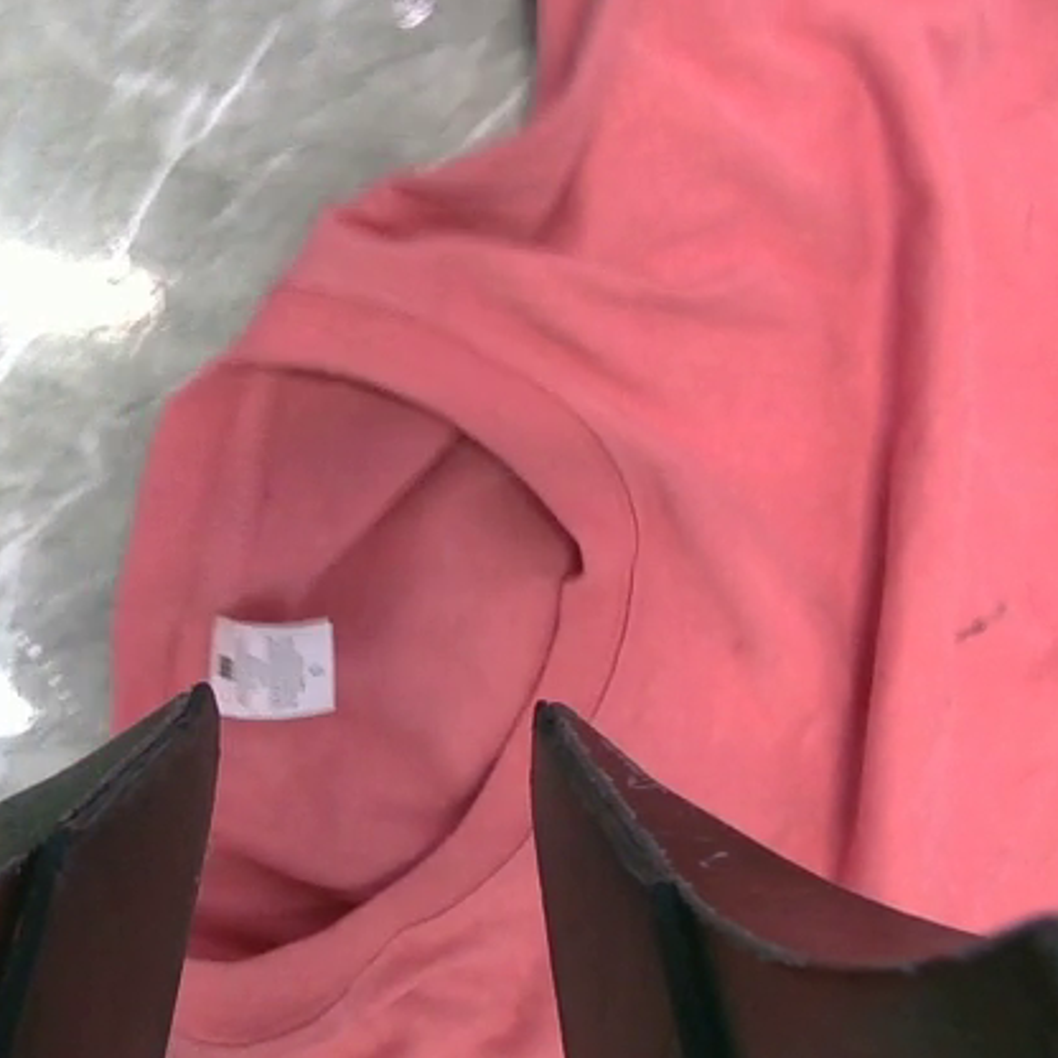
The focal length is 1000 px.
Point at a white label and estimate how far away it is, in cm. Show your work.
Position in the image: (270, 670)
Endpoints: (212, 668), (334, 668)
Apparent size = 334 - 212 = 122 px
True size ≈ 3.0 cm
Depth = focal length * true size / apparent size = 1000 * 3.0 / 122 = 24.6 cm
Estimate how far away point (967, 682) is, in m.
0.298
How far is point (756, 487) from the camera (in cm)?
27.7
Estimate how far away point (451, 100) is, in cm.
24.4
